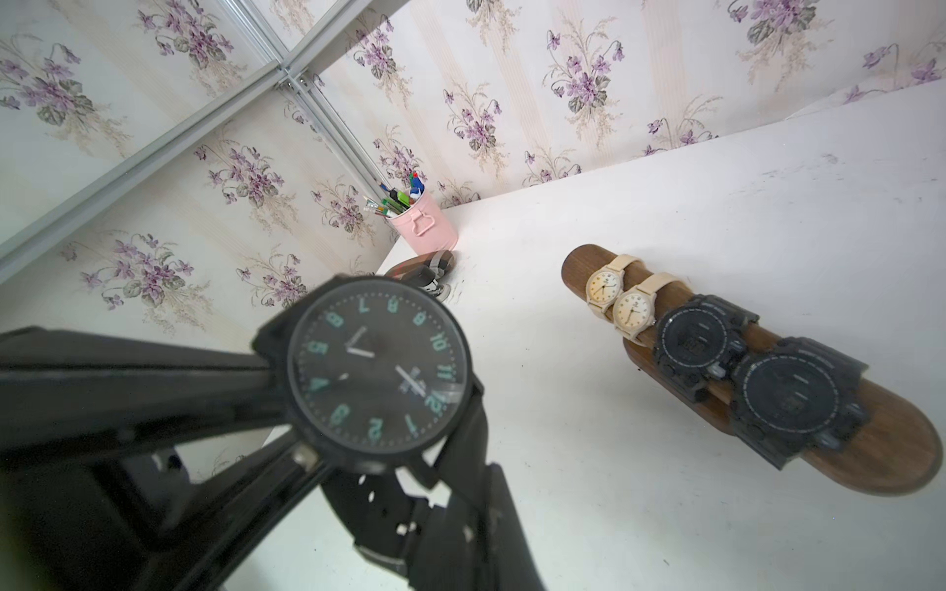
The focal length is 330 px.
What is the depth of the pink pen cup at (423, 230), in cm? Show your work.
Real size ≈ 8.4 cm
Edge pixels: (408, 243), (444, 215)
Size in the image = √((444 − 408)² + (243 − 215)²) = 46 px
Distance = focal length × real size ÷ size in the image = 330 × 8.4 ÷ 46 = 60.3 cm
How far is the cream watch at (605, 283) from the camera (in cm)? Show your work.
Real size ≈ 5.6 cm
Edge pixels: (589, 308), (624, 254)
Size in the image = √((624 − 589)² + (308 − 254)²) = 64 px
Distance = focal length × real size ÷ size in the image = 330 × 5.6 ÷ 64 = 28.9 cm
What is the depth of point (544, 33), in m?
0.497
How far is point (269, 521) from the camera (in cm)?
8.7
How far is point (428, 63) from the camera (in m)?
0.595
